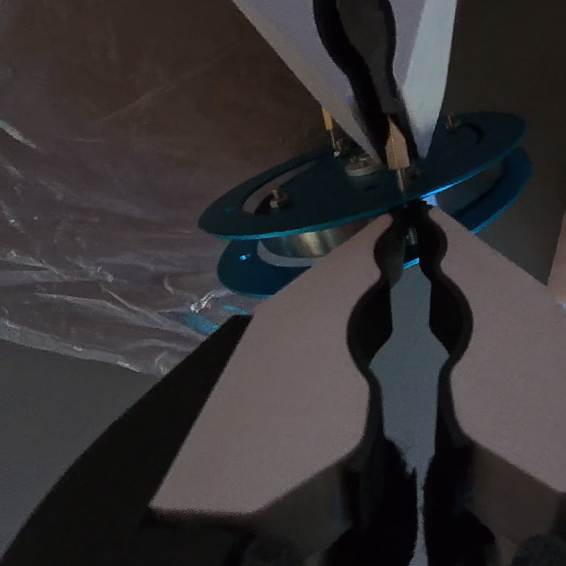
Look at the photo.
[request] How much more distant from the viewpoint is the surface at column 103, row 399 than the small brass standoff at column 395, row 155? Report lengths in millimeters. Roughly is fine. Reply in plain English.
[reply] With the small brass standoff at column 395, row 155 set to zero depth, the surface at column 103, row 399 sits at 154 millimetres.
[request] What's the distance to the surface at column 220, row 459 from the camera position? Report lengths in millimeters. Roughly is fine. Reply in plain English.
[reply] Looking through the camera, the surface at column 220, row 459 is about 75 millimetres away.
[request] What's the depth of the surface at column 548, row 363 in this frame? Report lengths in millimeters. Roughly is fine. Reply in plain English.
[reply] The range from the camera to the surface at column 548, row 363 is 77 millimetres.
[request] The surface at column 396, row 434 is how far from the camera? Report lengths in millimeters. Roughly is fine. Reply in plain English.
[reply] Relative to the camera, the surface at column 396, row 434 sits at a depth of 286 millimetres.
